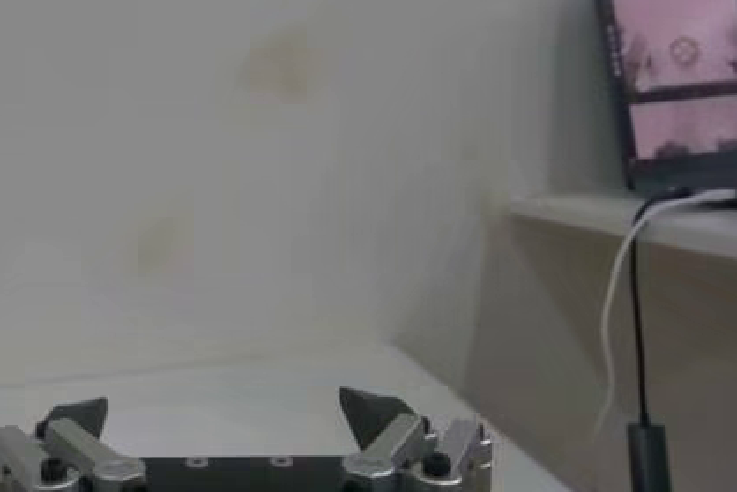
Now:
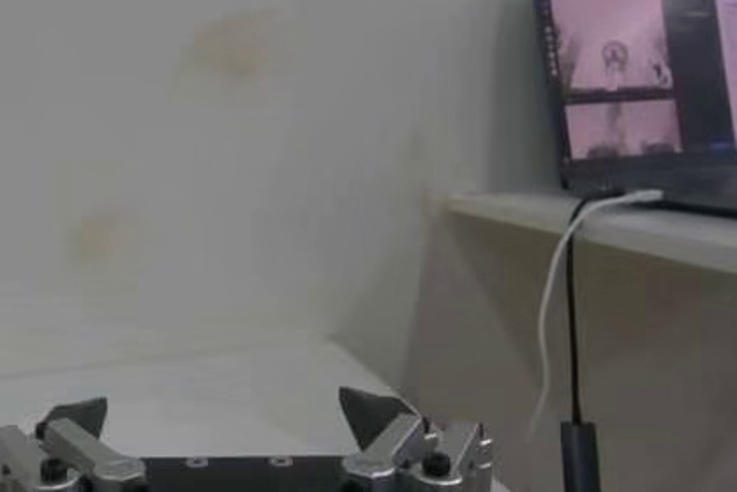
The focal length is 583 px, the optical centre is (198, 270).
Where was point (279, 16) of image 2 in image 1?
[334, 30]
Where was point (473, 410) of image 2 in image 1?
[538, 412]
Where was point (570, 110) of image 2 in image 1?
[635, 109]
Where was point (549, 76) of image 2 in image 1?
[612, 77]
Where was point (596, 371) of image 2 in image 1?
[670, 374]
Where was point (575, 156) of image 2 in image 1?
[641, 156]
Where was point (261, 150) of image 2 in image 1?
[319, 160]
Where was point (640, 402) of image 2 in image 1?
[721, 407]
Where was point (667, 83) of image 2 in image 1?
out of view
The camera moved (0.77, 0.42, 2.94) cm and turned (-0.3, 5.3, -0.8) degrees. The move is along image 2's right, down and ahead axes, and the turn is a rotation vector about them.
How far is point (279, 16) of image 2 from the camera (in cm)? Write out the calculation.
Same point in image 1: (334, 30)
Lens distortion: small
Corrected for the turn = (334, 30) rotated by (0.3, -5.3, 0.8) degrees = (282, 32)
Parallax in y = 32 − 16 = 16 px
Pixels from centre = 32 − 270 = -238 px
Depth = (focal length × move down − pixels from centre × move ahead) / parallax = (583 × 0.42 − (-238) × 2.94) / 16 = (244.86 − (-699.72)) / 16 = 944.58 / 16 = 59.0 cm
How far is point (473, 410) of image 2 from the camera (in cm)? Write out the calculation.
Same point in image 1: (538, 412)
Lens distortion: small
Corrected for the turn = (538, 412) rotated by (0.3, -5.3, 0.8) degrees = (467, 406)
Parallax in x = 467 − 473 = -6 px, too small to triangulate
Estimated depth ≈ 72.0 cm
